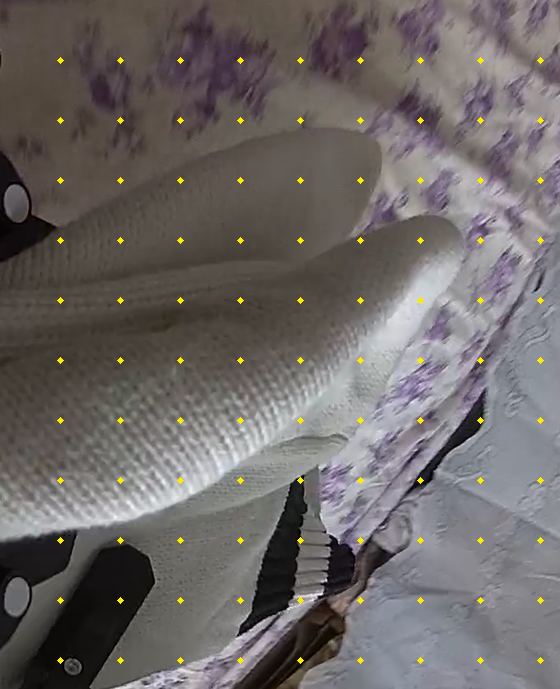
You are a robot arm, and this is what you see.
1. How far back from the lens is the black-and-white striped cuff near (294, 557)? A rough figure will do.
approximately 206 mm
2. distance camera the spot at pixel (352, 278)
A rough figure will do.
approximately 98 mm
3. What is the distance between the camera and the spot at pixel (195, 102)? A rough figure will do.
approximately 194 mm
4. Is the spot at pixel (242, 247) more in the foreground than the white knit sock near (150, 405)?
no
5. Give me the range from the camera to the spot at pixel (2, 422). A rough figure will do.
approximately 61 mm
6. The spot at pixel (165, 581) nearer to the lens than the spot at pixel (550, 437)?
yes
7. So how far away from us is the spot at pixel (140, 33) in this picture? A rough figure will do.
approximately 160 mm
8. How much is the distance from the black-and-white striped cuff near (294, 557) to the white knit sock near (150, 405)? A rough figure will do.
approximately 162 mm
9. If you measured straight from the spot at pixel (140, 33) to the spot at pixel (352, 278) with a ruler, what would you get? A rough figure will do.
approximately 138 mm
